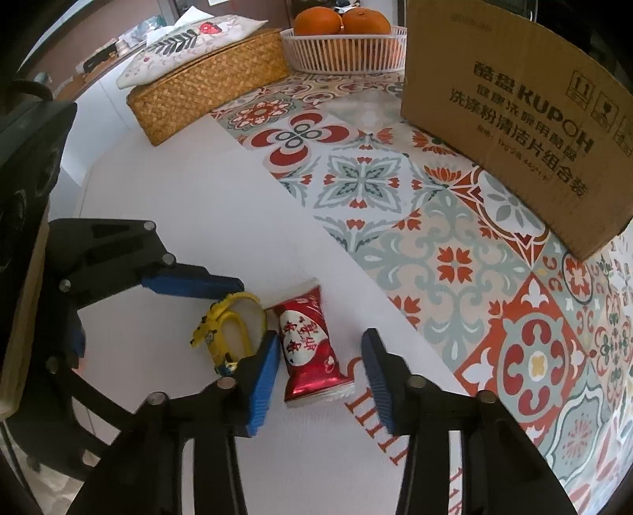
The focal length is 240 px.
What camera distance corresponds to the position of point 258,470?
9.9 cm

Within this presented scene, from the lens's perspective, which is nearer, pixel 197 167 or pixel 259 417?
pixel 259 417

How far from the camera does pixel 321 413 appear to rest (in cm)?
11.1

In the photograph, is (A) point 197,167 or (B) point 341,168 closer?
(B) point 341,168

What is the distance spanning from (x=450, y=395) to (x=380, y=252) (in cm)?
9.7

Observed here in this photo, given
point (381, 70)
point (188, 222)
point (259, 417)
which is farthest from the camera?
point (381, 70)

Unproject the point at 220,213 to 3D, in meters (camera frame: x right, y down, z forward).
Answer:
(-0.080, -0.047, 0.179)

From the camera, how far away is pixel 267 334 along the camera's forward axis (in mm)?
114

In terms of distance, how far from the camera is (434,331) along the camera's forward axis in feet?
0.403

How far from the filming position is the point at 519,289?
0.407 feet

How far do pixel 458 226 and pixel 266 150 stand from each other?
7.13 inches

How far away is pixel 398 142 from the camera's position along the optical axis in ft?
0.638

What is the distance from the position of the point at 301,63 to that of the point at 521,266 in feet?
1.349

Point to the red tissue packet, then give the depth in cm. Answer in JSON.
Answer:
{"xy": [311, 345], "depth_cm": 10.9}

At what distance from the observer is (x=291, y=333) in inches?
4.40

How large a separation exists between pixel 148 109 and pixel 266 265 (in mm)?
300

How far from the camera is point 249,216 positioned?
6.81 inches

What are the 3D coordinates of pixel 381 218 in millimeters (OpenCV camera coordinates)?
(41, -37, 159)
